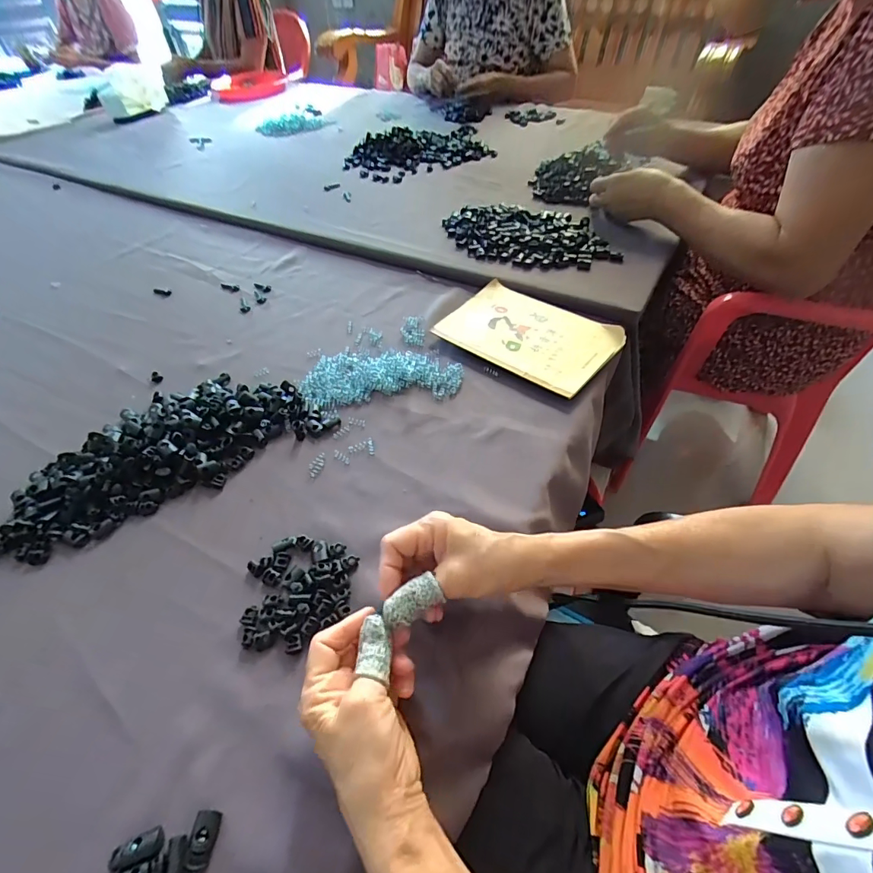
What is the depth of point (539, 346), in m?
0.569
